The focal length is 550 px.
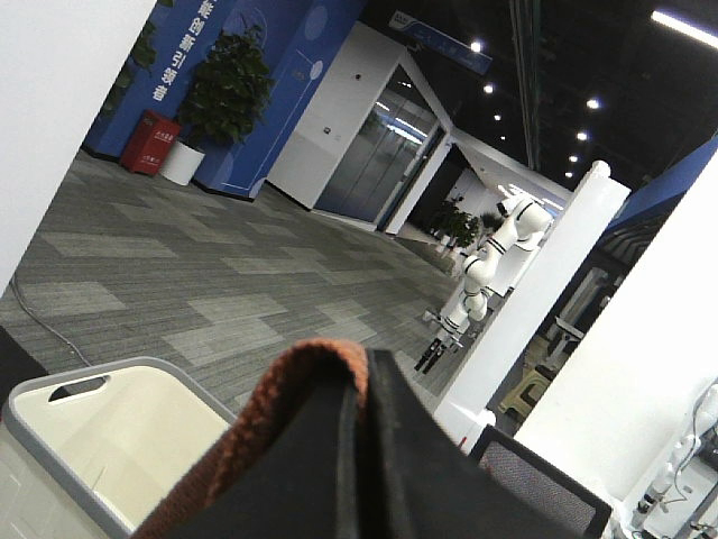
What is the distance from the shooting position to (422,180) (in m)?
7.67

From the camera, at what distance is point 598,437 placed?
181.2 centimetres

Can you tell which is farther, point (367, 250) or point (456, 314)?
point (367, 250)

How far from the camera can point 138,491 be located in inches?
29.08

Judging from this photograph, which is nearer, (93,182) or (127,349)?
(127,349)

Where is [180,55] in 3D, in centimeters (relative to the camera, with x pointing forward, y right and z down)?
(495.8, -157.3, -168.1)

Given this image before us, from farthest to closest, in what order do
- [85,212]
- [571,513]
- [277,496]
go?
[85,212], [571,513], [277,496]

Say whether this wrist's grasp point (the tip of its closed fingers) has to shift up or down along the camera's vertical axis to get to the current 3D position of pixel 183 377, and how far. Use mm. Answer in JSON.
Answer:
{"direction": "down", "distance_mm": 153}

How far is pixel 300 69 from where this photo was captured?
607.0 cm

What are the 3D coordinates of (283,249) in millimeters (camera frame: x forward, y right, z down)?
(5216, -696, 48)

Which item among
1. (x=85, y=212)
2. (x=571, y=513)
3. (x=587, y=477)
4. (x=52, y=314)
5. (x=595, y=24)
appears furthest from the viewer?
(x=595, y=24)

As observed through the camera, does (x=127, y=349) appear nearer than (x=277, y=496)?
No

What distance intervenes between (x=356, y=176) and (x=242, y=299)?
3.97 m

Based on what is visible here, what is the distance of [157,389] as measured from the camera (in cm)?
76.1

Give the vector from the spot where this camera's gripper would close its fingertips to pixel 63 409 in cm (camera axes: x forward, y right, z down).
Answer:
(51.9, -33.6, 15.6)

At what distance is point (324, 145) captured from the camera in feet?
23.42

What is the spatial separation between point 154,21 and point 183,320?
2802mm

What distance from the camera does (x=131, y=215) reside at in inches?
159.21

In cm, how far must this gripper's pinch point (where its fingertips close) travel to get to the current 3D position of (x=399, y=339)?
457.0

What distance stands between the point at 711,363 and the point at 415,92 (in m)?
6.20

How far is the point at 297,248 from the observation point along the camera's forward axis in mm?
5449

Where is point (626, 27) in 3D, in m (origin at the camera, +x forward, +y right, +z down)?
(4.994, 2.407, -1.939)

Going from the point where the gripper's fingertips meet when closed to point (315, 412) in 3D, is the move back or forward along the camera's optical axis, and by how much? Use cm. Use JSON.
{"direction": "back", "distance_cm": 3.1}

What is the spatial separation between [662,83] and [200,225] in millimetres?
4553

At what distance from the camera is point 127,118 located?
483.2cm

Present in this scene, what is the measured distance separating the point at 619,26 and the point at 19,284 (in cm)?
509.5

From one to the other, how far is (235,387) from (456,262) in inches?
199.93
